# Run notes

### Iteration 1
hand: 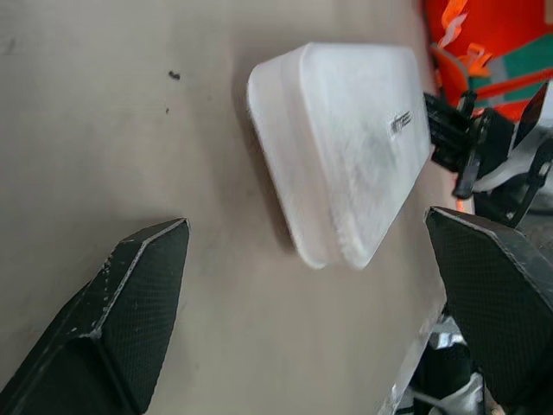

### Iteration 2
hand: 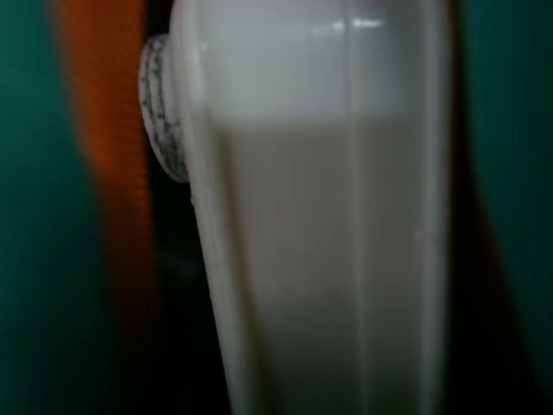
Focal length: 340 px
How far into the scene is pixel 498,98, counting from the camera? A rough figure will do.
Approximately 50 millimeters.
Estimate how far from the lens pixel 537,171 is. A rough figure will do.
It's roughly 45 millimeters from the lens.
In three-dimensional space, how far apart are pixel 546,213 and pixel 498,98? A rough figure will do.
Looks like 18 millimeters.
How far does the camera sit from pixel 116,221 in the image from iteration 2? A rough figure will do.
The camera is 64 millimeters from pixel 116,221 in the image from iteration 2.
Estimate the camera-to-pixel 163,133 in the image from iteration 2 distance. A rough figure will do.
Looks like 63 millimeters.
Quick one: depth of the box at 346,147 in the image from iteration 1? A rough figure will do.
The depth is 122 millimeters.
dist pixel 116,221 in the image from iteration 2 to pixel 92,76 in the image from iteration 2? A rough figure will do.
About 27 millimeters, straight-line.
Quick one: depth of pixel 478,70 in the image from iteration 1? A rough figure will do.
413 millimeters.
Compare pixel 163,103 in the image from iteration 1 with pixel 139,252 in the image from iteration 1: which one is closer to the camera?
Should be pixel 139,252 in the image from iteration 1.
